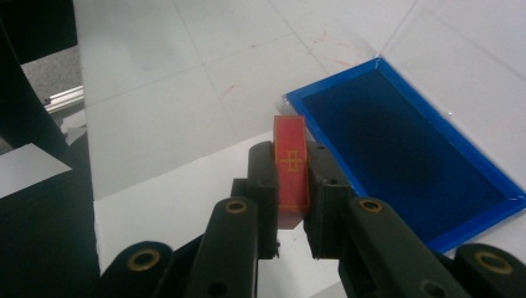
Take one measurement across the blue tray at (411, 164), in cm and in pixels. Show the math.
True size ≈ 13.1 cm
Edge pixels: (322, 81), (480, 231)
Size in the image = sqrt((480 - 322)^2 + (231 - 81)^2) = 218 px
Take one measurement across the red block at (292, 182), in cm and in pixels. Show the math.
True size ≈ 4.1 cm
Edge pixels: (289, 115), (294, 228)
Size in the image = sqrt((294 - 289)^2 + (228 - 115)^2) = 113 px
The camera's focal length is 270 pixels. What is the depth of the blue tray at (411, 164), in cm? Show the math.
Distance from the camera = focal length * true size / size in the image = 270 * 13.1 / 218 = 16.2 cm
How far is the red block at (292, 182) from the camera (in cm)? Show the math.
Distance from the camera = focal length * true size / size in the image = 270 * 4.1 / 113 = 9.8 cm
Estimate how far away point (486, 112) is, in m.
0.196
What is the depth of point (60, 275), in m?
0.164
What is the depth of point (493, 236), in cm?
15.3
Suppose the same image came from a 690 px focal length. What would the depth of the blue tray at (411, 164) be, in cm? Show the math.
Distance from the camera = focal length * true size / size in the image = 690 * 13.1 / 218 = 41.5 cm
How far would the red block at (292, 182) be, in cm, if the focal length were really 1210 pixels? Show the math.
Distance from the camera = focal length * true size / size in the image = 1210 * 4.1 / 113 = 43.9 cm
